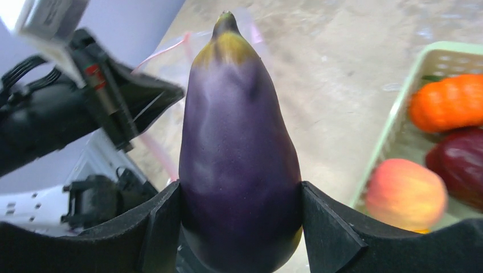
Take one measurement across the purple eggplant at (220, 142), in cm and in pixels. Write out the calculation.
Real span ≈ 5.1 cm
Edges: (181, 144), (291, 141)
Span in pixels = √((291 − 181)² + (144 − 141)²) = 110 px
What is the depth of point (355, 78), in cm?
36.8
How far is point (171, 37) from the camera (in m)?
0.602
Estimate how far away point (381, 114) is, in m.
0.340
